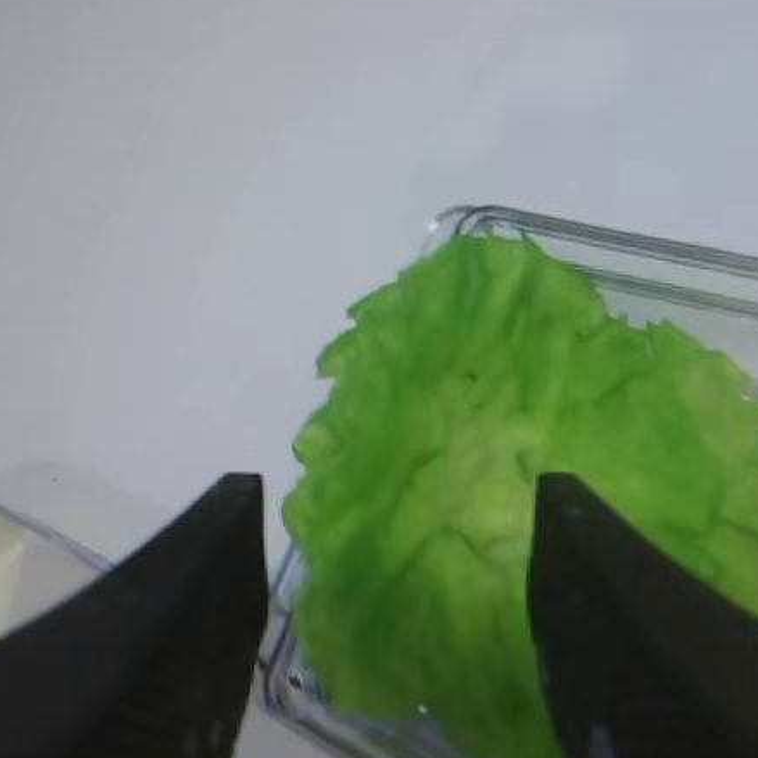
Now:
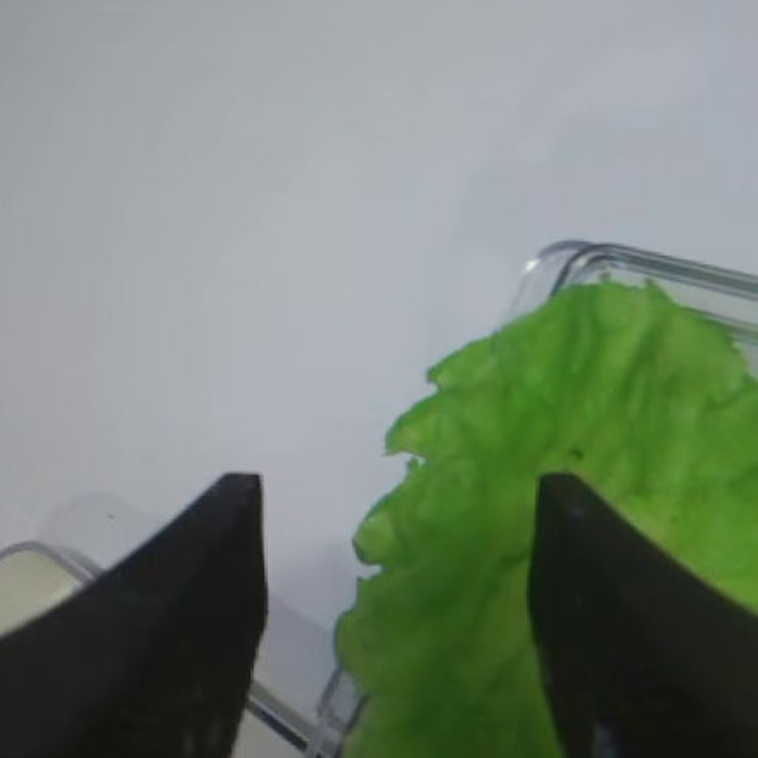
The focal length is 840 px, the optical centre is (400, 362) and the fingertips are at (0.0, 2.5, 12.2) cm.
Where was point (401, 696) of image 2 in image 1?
[336, 565]
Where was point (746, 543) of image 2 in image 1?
[608, 447]
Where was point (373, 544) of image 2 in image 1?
[310, 449]
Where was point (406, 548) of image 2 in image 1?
[335, 439]
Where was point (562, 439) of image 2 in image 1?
[458, 362]
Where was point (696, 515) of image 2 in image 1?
[568, 426]
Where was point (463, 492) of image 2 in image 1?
[380, 400]
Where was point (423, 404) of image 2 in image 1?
[345, 336]
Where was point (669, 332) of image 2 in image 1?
[542, 278]
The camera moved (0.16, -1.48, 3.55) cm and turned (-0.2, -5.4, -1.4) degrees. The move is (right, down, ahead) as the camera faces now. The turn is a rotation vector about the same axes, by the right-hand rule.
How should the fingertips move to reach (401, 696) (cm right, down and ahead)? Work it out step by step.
In image 1: (336, 565)
Lens distortion: small
With the camera's turn undone = (336, 565) rotated by (0.2, 5.4, 1.4) degrees = (410, 561)
Parallax in y = 561 − 696 = -135 px
Pixels from centre = 561 − 362 = 199 px
Depth = (focal length × move down − pixels from centre × move ahead) ÷ parallax = (840 × (-1.48) − 199 × 3.55) ÷ (-135) = (-1243.2 − 706.45) ÷ (-135) = -1949.65 ÷ (-135) = 14.4 cm
Right of the camera = (x − centre x) × depth ÷ focal length = (401 − 400) × 14.4 ÷ 840 = 0.0 cm
Down from the camera = (y − centre y) × depth ÷ focal length = (696 − 362) × 14.4 ÷ 840 = 5.7 cm
Offset = (right, down, depth) − fingertips = (0.0, 5.7, 14.4) − (0.0, 2.5, 12.2) = (0.0, 3.2, 2.2) cm
Between the fingers? no
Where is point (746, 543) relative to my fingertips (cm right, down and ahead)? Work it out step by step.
In image 1: (608, 447)
Lens distortion: small
With the camera's turn undone = (608, 447) rotated by (0.2, 5.4, 1.4) degrees = (692, 453)
Parallax in y = 453 − 543 = -90 px
Pixels from centre = 453 − 362 = 91 px
Depth = (focal length × move down − pixels from centre × move ahead) ÷ parallax = (840 × (-1.48) − 91 × 3.55) ÷ (-90) = (-1243.2 − 323.05) ÷ (-90) = -1566.25 ÷ (-90) = 17.4 cm
Right of the camera = (x − centre x) × depth ÷ focal length = (746 − 400) × 17.4 ÷ 840 = 7.2 cm
Down from the camera = (y − centre y) × depth ÷ focal length = (543 − 362) × 17.4 ÷ 840 = 3.7 cm
Offset = (right, down, depth) − fingertips = (7.2, 3.7, 17.4) − (0.0, 2.5, 12.2) = (7.2, 1.2, 5.2) cm
Between the fingers? no
